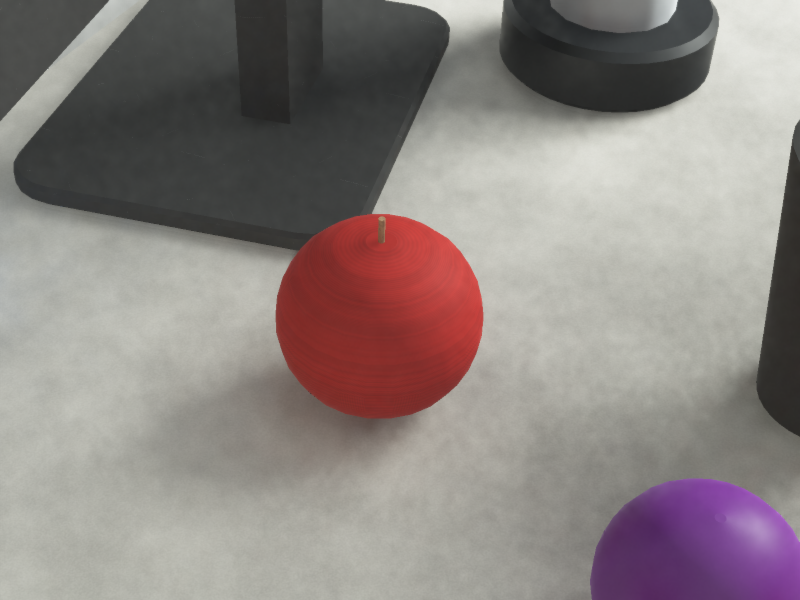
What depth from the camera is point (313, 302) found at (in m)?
0.45

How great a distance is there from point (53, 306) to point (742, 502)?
296 millimetres

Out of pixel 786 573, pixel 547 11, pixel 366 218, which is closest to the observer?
pixel 786 573

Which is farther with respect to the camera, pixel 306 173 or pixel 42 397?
pixel 306 173

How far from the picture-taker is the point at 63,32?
1.408 ft

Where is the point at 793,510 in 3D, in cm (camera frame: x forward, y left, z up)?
(46.0, -14.2, -7.6)

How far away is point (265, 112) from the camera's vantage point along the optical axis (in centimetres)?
62.1

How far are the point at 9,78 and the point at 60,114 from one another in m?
0.23

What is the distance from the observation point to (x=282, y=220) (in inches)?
22.19

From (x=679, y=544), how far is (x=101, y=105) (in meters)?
0.39

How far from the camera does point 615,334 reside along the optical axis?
52.9cm

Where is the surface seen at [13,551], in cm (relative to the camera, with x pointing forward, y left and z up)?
(43.7, 13.3, -8.6)

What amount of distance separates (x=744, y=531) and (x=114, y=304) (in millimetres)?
282

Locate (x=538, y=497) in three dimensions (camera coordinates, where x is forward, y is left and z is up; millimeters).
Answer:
(462, -50, -72)

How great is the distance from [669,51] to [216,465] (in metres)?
0.32

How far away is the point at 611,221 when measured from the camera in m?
0.59

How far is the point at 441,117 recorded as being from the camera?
0.65 metres

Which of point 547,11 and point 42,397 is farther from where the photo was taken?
point 547,11

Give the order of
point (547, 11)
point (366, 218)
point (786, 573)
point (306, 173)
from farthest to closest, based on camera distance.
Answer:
point (547, 11), point (306, 173), point (366, 218), point (786, 573)

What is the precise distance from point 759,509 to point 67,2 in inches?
10.90

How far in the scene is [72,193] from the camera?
0.57 meters

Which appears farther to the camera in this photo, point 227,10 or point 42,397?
point 227,10

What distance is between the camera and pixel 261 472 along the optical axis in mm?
467
